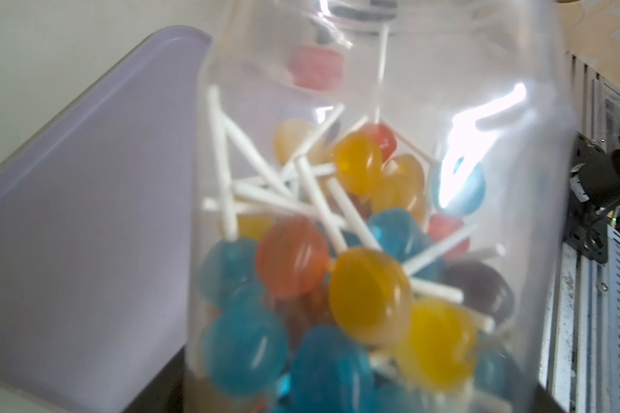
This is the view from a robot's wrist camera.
the lilac tray at x=45, y=281 forward offset from fingertips along the gripper's pointing direction: 4 inches
L/R offset from the fingertips to the lilac tray at x=45, y=281: left by 9 inches
